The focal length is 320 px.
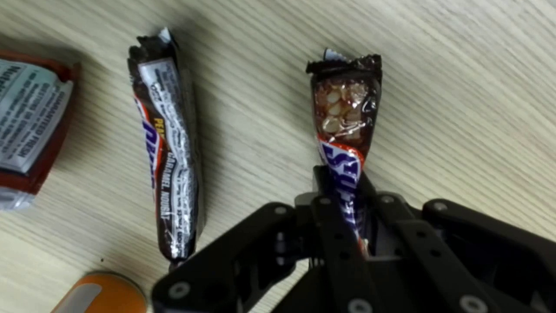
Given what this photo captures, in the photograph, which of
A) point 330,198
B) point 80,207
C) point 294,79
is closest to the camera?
point 330,198

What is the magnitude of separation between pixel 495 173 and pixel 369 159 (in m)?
0.074

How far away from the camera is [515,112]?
6.68 inches

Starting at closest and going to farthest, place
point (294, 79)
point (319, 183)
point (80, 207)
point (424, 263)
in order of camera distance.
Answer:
point (424, 263) → point (319, 183) → point (294, 79) → point (80, 207)

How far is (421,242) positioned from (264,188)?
0.387 feet

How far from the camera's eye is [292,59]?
167 mm

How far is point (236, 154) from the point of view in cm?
19.0

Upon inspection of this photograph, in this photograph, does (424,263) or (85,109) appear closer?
(424,263)

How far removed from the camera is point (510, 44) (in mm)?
157

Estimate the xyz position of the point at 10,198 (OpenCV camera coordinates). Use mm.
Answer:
(-133, 23, 156)

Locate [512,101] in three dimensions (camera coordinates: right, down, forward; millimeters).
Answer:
(122, -27, 168)

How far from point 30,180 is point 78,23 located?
8.5cm

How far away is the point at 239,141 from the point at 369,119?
0.079 m

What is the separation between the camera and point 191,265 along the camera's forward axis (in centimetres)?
9.2

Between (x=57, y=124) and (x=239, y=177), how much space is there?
0.328ft

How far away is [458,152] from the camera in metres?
0.181

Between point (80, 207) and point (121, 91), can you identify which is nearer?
point (121, 91)

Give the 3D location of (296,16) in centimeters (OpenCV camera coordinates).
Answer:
(0.8, -6.8, 15.8)

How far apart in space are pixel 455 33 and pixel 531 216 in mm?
125

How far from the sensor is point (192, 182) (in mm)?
170

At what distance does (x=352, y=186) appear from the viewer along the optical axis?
0.495 ft

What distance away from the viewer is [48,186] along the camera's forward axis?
0.208 meters
